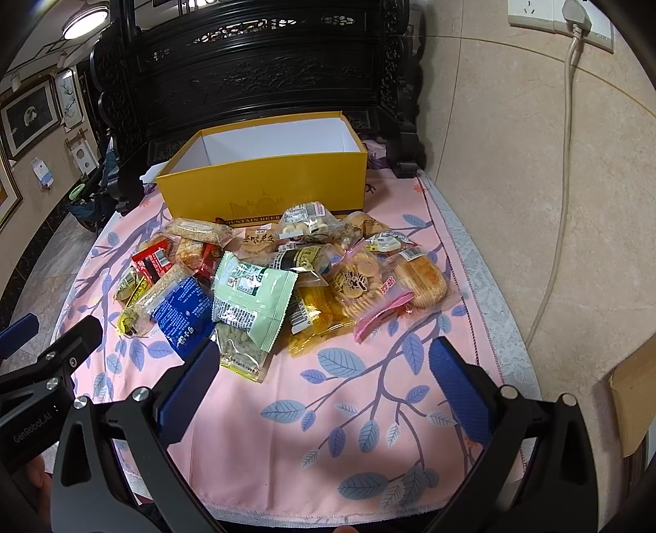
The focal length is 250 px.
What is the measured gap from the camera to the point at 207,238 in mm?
322

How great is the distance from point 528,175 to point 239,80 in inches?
23.61

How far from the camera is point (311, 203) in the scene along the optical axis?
0.336 meters

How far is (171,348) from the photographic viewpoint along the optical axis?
0.855 ft

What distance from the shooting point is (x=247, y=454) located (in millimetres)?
187

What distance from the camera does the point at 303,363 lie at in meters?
0.254

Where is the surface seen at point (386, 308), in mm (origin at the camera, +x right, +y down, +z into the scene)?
(65, 42, 260)

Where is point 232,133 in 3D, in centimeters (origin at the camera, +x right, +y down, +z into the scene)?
(-20.1, -29.4, 46.5)

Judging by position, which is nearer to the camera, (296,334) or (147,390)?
(147,390)

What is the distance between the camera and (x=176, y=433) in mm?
61

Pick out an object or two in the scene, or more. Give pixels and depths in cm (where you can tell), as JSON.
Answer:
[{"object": "tiled wall", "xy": [533, 164]}, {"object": "box", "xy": [266, 185], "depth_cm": 33.8}, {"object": "cracker bag", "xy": [357, 283], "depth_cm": 28.2}]

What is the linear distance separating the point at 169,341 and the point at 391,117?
0.564 meters

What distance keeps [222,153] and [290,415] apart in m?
0.534

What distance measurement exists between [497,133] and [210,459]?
1.750 feet

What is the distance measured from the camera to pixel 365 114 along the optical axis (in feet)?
1.749

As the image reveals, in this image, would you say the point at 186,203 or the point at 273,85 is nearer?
the point at 186,203

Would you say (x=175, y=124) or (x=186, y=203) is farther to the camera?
(x=175, y=124)

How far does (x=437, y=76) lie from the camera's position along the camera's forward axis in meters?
0.360
